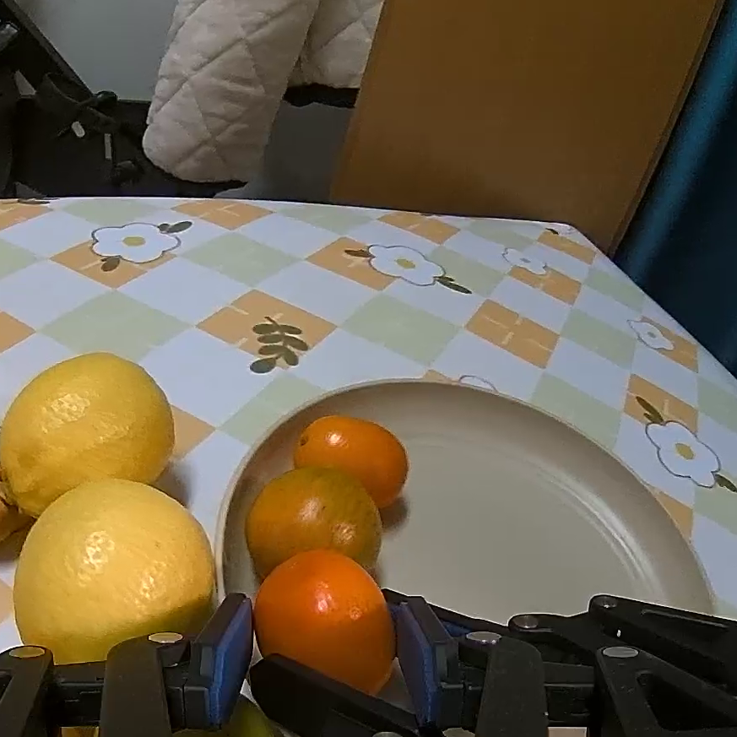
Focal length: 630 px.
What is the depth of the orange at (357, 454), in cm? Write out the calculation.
Physical size ~ 4.0 cm
Opposite edges: (305, 429), (406, 479)
Size in the image = sqrt((406 - 305)**2 + (479 - 429)**2) = 113 px
Depth = focal length * physical size / size in the image = 630 * 4.0 / 113 = 22.3 cm
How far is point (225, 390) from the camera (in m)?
0.285
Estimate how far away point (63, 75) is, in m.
0.841
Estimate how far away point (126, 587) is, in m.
0.156
